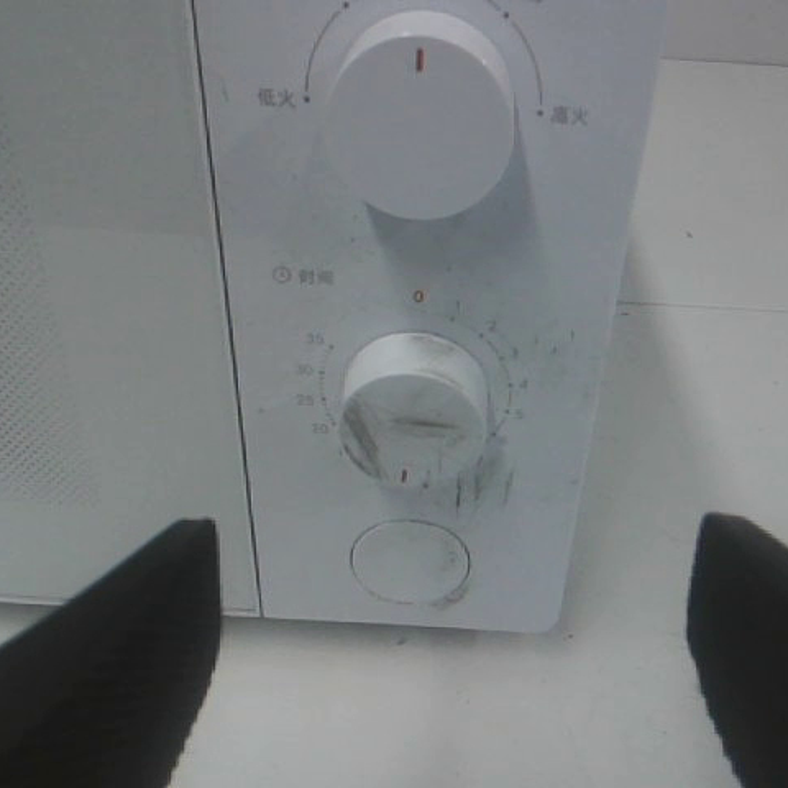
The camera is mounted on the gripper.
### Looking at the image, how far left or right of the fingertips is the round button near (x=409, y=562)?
Maybe 0.5 inches left.

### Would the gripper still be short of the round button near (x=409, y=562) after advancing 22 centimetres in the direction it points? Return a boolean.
false

